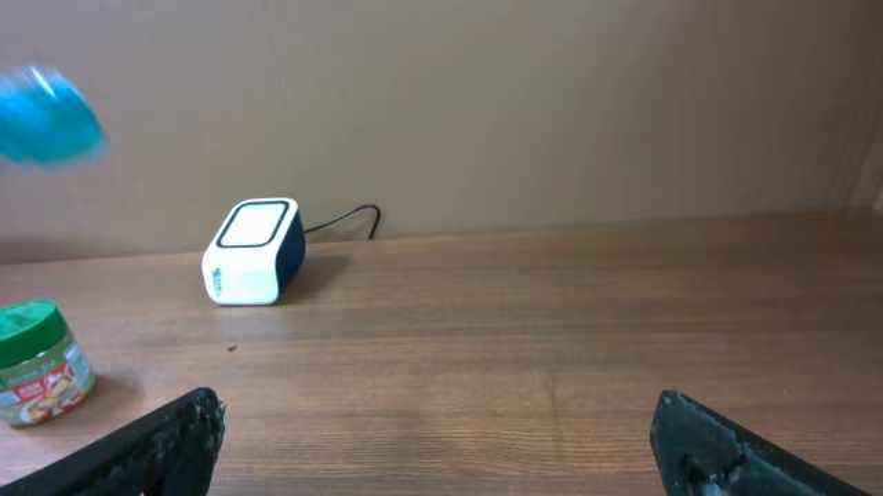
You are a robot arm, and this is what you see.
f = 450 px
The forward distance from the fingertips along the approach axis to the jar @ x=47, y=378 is 21 cm.
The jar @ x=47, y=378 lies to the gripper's left.
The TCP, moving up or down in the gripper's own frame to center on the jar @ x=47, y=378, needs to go 17 cm down.
